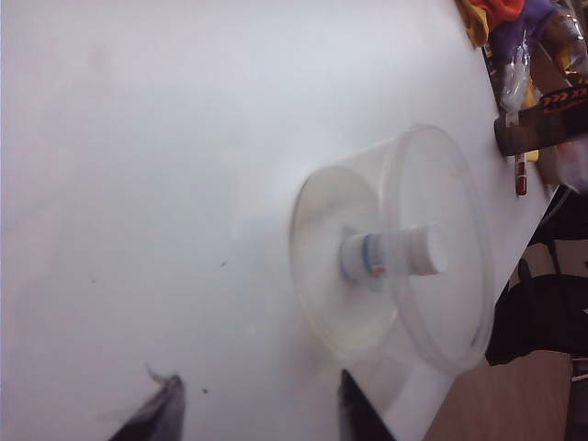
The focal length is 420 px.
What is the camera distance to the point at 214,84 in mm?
229

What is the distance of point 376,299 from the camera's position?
1.059 feet

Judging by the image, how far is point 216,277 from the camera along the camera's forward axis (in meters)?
0.210

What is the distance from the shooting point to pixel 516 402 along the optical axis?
9.404ft

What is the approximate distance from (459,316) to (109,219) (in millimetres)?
213

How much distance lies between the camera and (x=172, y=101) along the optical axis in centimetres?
20.5

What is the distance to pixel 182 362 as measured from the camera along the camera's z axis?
188mm

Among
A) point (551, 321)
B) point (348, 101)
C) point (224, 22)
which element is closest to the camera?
point (224, 22)

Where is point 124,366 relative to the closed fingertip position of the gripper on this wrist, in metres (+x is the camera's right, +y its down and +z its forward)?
(-0.062, 0.020, 0.073)

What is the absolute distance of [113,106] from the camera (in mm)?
181

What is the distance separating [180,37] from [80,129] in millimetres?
79

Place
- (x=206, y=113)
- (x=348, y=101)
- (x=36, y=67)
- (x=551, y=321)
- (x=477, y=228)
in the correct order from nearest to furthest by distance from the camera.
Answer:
1. (x=36, y=67)
2. (x=206, y=113)
3. (x=477, y=228)
4. (x=348, y=101)
5. (x=551, y=321)

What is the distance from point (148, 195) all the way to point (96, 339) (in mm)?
64

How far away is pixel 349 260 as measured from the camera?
29.1cm

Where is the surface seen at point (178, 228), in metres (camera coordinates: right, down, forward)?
(-0.058, 0.003, 0.197)

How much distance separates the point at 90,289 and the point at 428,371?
0.307 metres

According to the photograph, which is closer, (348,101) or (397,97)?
(348,101)

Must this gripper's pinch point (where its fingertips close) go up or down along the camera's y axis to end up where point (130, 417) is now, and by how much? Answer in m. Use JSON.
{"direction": "down", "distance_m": 0.040}

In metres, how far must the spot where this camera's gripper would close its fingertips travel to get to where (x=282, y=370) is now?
0.148

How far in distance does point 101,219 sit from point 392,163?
0.145 meters

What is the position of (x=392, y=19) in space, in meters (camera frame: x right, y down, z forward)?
(0.095, -0.212, 0.440)

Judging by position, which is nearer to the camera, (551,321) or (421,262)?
(421,262)

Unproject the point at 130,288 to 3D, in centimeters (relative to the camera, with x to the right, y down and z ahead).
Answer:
(-7.2, 2.8, 17.4)

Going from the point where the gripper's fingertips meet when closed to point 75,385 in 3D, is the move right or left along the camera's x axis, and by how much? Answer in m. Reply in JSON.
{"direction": "left", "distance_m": 0.073}

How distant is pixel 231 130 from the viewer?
233 millimetres

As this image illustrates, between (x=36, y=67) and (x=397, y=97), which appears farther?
(x=397, y=97)

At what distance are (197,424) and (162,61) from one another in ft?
0.564
